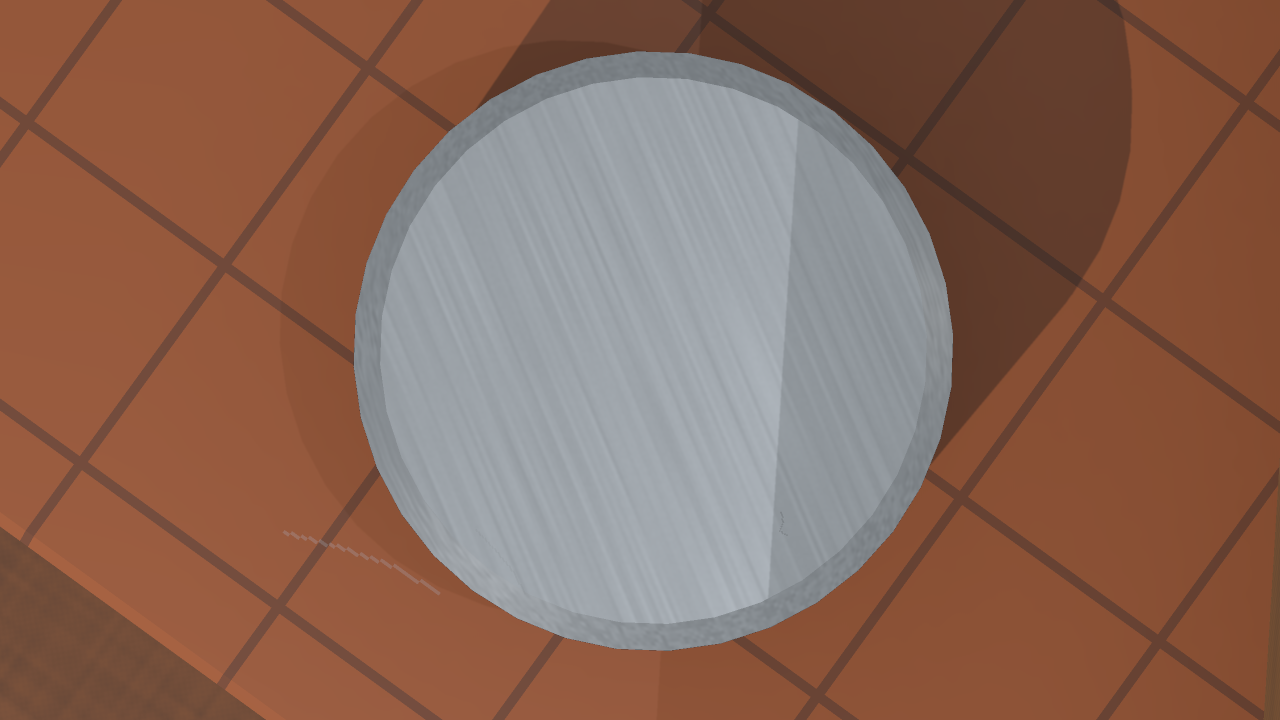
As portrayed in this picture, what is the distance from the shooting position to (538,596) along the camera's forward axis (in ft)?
1.77

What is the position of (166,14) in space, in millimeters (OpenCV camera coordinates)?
(-71, -52, 576)

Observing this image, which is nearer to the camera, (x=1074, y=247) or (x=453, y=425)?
(x=453, y=425)

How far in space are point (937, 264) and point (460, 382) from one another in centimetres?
7.0

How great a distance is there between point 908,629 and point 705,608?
0.05 meters

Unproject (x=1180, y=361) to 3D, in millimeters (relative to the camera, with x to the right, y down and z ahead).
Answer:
(81, 0, 575)

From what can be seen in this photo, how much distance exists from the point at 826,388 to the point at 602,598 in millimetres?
43

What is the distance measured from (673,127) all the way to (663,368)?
3.4 cm

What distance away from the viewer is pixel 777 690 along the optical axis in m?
0.57

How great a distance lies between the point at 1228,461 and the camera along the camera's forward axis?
575mm

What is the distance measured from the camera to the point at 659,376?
0.54m

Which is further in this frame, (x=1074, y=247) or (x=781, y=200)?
(x=1074, y=247)

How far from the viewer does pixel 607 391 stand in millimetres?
540

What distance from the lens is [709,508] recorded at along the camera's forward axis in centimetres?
54.0

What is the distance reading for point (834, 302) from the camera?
540mm

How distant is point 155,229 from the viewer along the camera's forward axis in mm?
576

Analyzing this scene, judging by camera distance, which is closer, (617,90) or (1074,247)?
(617,90)
